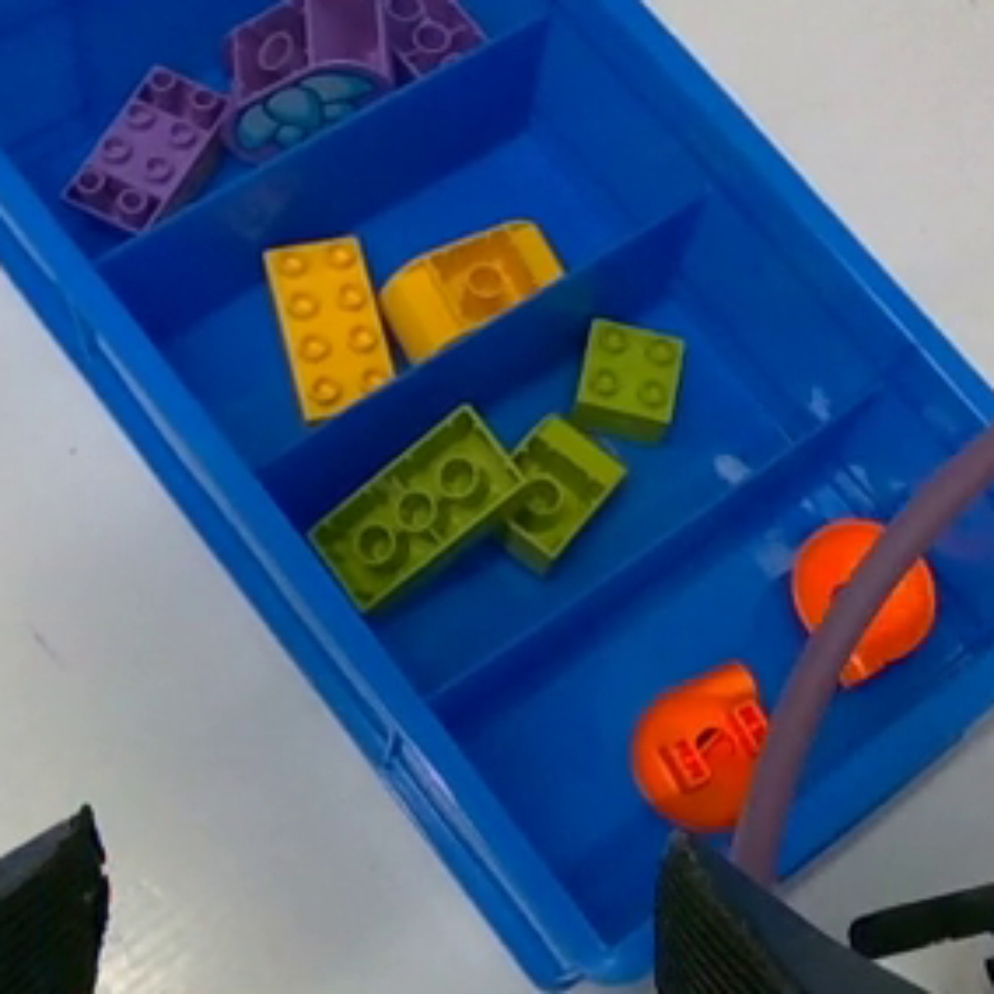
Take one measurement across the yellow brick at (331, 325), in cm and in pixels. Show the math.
Physical span ≈ 3.1 cm
Edge pixels: (286, 338), (377, 314)
Apparent span = √((377 − 286)² + (338 − 314)²) = 94 px
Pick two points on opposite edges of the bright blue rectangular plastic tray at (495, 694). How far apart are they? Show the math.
Physical span ≈ 20.7 cm
Edge pixels: (208, 537), (756, 130)
Apparent span = √((756 − 208)² + (537 − 130)²) = 683 px
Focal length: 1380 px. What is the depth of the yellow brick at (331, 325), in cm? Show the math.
Depth = focal length × physical span / apparent span = 1380 × 3.1 / 94 = 45.5 cm
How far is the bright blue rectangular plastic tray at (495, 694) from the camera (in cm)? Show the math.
Depth = focal length × physical span / apparent span = 1380 × 20.7 / 683 = 41.8 cm
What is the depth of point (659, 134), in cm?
43.5
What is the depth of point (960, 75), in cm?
52.8
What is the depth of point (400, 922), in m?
0.417
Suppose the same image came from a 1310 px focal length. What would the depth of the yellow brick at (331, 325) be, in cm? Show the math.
Depth = focal length × physical span / apparent span = 1310 × 3.1 / 94 = 43.2 cm
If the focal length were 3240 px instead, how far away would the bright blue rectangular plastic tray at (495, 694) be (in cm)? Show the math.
Depth = focal length × physical span / apparent span = 3240 × 20.7 / 683 = 98.2 cm
